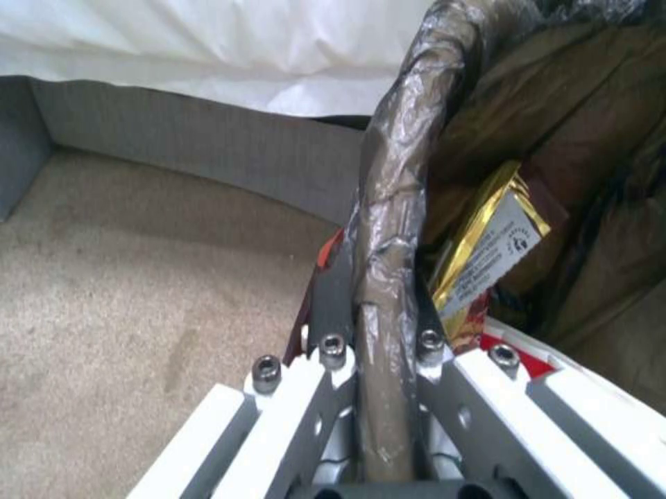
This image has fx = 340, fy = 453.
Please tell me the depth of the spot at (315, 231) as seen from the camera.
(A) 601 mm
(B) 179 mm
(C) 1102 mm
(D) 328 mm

A

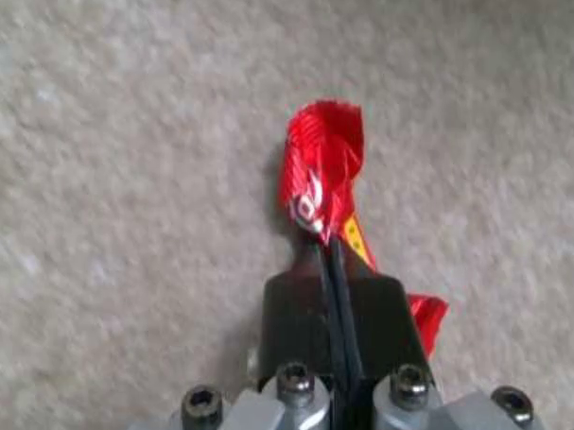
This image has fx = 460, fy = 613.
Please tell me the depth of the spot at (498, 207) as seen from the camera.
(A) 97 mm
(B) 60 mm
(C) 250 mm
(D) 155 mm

D

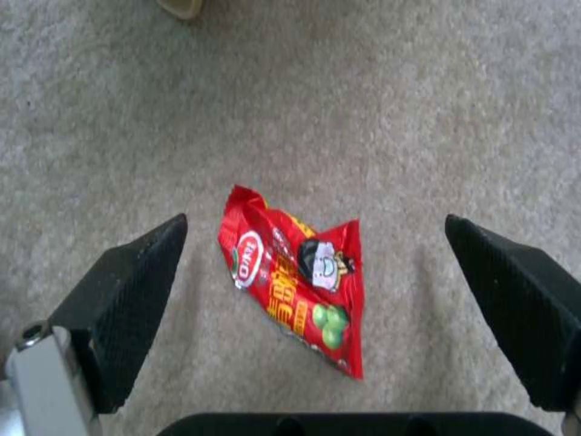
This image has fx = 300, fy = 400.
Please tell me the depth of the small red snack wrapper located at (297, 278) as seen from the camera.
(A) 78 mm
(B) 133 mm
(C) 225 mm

B

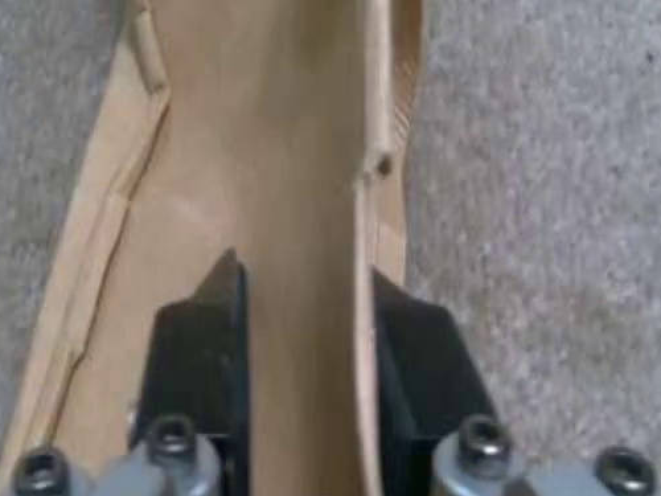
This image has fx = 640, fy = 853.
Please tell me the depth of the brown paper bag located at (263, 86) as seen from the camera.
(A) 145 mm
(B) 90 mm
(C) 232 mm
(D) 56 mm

A

